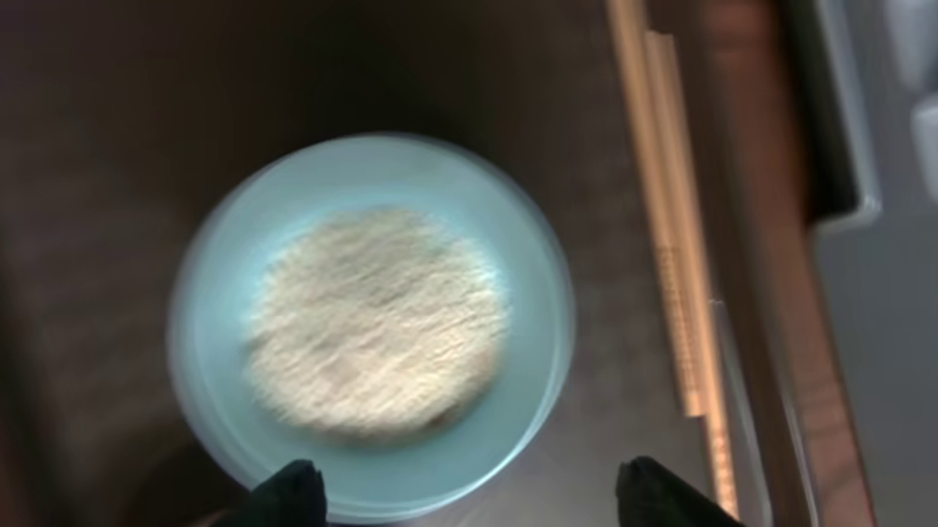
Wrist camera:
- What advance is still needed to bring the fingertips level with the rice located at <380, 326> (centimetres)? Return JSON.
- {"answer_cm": 10.2}
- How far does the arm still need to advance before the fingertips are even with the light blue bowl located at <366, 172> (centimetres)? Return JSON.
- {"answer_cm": 11.7}
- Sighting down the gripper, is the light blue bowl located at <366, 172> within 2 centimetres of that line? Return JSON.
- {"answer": false}
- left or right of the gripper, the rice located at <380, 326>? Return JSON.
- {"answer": "left"}
